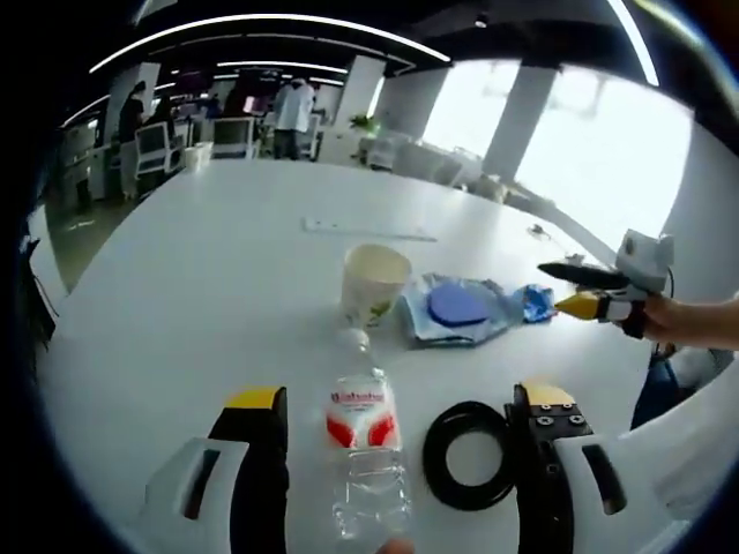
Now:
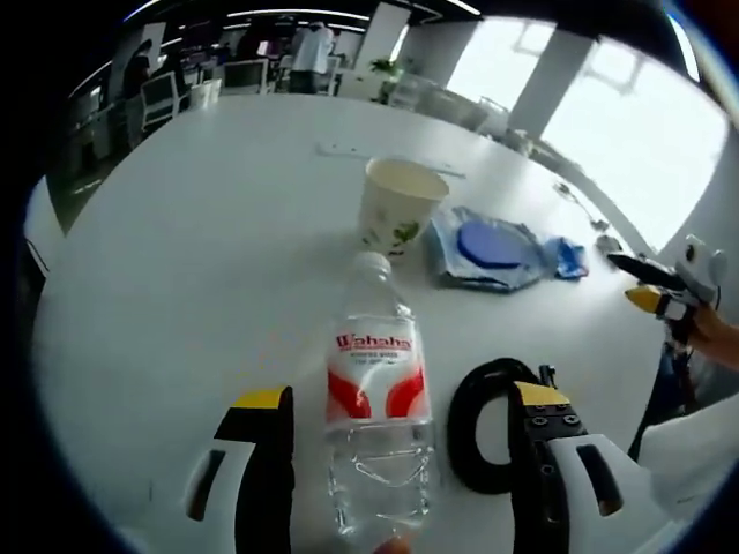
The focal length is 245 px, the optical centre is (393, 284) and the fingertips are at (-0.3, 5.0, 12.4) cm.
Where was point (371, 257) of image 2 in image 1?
[352, 334]
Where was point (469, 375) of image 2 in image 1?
[440, 416]
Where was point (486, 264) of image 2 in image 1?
[453, 324]
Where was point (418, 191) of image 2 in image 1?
[387, 276]
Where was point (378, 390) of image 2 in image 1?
[362, 428]
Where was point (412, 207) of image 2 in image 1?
[383, 289]
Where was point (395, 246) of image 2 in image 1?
[371, 320]
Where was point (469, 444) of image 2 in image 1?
[442, 471]
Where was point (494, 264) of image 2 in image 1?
[461, 322]
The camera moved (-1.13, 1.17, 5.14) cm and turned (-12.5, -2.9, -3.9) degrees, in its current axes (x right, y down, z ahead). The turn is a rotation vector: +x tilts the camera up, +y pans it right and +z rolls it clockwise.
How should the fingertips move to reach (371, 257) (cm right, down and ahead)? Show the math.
In image 1: (352, 334)
Lens distortion: small
Corrected for the turn = (352, 334) rotated by (12.5, 2.9, 3.9) degrees = (364, 277)
Parallax in y = 277 − 257 = 20 px
Pixels from centre = 277 − 284 = -7 px
Depth = (focal length × move down − pixels from centre × move ahead) ÷ parallax = (245 × 1.17 − (-7) × 5.14) ÷ 20 = (286.65 − (-35.98)) ÷ 20 = 322.63 ÷ 20 = 16.1 cm
Right of the camera = (x − centre x) × depth ÷ focal length = (371 − 393) × 16.1 ÷ 245 = -1.4 cm
Down from the camera = (y − centre y) × depth ÷ focal length = (257 − 284) × 16.1 ÷ 245 = -1.8 cm
From the fingertips = (right, down, depth) − fingertips = (-1.4, -1.8, 16.1) − (-0.3, 5.0, 12.4) = (-1.1, -6.8, 3.7) cm
Between the fingers? no
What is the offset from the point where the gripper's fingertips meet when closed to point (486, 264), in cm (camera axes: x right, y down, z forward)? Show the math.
In image 1: (453, 324)
Lens distortion: too large to triangulate
Estimated depth ≈ 26.2 cm
Right of the camera ≈ 10.5 cm
Down from the camera ≈ -2.3 cm
From the fingertips = (right, down, depth) − fingertips = (10.5, -2.3, 26.2) − (-0.3, 5.0, 12.4) = (10.8, -7.3, 13.8) cm
Between the fingers? no
